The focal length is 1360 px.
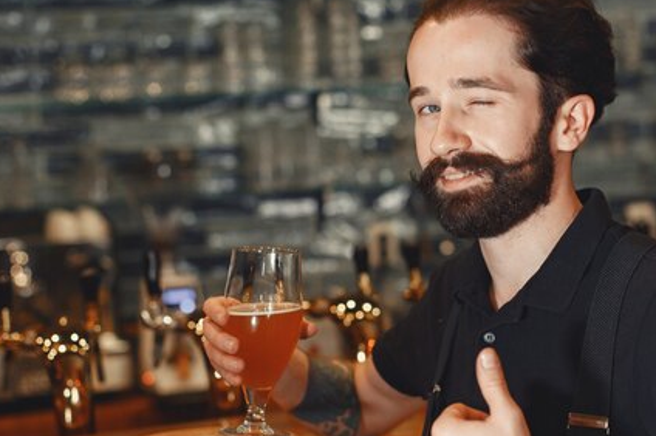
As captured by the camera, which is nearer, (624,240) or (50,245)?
(624,240)

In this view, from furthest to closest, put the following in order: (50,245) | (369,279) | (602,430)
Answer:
(50,245), (369,279), (602,430)

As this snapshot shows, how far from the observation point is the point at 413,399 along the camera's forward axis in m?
2.45

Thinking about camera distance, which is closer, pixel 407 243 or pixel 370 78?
pixel 407 243

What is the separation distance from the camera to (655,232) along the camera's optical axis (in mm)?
4418

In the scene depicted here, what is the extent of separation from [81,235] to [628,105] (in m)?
2.27

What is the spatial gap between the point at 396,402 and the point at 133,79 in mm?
2495

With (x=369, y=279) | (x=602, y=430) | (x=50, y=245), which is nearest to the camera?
(x=602, y=430)

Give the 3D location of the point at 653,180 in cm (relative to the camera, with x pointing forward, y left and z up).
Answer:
(546, -131, 15)

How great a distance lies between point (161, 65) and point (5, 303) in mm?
1984

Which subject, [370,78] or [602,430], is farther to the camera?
[370,78]

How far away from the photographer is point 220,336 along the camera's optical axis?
2.08 metres

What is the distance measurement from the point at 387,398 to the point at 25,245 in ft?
7.71

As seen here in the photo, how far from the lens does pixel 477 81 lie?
6.45 feet

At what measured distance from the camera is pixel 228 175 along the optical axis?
5.02m

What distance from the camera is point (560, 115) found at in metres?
2.02

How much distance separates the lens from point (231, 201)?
200 inches

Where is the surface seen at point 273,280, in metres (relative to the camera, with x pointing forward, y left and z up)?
(2.08, 0.08, -0.10)

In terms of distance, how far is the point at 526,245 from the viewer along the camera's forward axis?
2.05 meters

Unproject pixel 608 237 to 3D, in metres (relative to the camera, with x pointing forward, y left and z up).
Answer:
(2.00, -0.41, -0.03)

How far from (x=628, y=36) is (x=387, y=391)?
3082 millimetres

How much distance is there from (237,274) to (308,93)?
2.85 metres

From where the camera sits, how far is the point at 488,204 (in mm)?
1972
